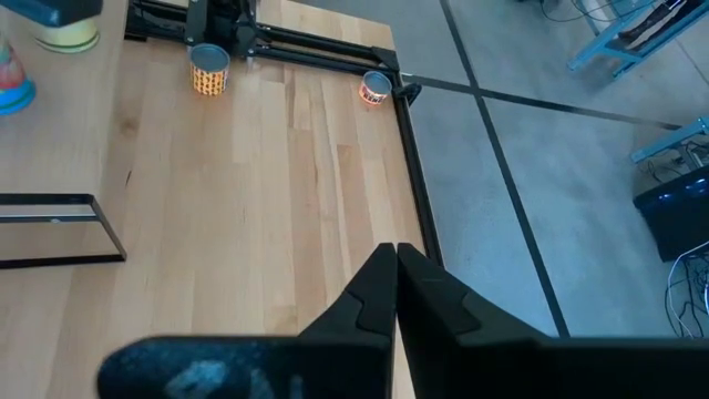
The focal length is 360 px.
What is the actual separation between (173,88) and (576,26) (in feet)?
13.217

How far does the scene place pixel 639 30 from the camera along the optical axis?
2962 millimetres

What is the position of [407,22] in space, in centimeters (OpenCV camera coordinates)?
(35.6, -119.7, 248.4)

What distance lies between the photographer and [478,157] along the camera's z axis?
2117 millimetres

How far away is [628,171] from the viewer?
265.1 centimetres

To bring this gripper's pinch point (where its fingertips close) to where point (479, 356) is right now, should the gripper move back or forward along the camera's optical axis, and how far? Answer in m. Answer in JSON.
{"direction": "back", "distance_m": 0.061}

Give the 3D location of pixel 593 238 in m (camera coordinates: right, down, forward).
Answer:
(1.447, 0.265, 2.172)

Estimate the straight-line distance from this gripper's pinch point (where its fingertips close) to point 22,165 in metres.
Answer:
0.416

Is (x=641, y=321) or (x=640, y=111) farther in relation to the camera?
(x=640, y=111)

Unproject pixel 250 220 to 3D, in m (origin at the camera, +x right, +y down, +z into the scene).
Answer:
(-0.164, 0.039, 0.564)

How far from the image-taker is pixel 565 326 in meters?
1.788

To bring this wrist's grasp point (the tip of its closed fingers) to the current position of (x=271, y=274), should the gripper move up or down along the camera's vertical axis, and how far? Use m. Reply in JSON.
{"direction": "down", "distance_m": 0.100}

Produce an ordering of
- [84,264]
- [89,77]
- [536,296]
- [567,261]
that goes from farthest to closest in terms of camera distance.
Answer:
1. [567,261]
2. [536,296]
3. [84,264]
4. [89,77]

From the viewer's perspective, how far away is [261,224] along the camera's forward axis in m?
0.567

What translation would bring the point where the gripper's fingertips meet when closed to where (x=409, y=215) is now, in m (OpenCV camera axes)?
(0.090, 0.019, 0.569)

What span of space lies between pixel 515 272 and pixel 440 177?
61.4 centimetres

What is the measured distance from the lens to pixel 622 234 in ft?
7.540

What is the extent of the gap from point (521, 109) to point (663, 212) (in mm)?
1138

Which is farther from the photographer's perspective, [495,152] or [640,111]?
[640,111]

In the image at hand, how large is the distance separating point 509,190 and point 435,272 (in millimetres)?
2192

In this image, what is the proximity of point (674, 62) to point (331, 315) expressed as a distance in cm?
537.1

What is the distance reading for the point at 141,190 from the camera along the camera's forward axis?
52.5 centimetres

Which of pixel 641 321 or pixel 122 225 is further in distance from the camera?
pixel 641 321

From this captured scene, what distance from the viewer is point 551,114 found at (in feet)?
8.605

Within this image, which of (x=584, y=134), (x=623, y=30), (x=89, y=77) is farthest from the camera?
(x=623, y=30)

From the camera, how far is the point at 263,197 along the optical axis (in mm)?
589

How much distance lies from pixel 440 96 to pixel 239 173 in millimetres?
1892
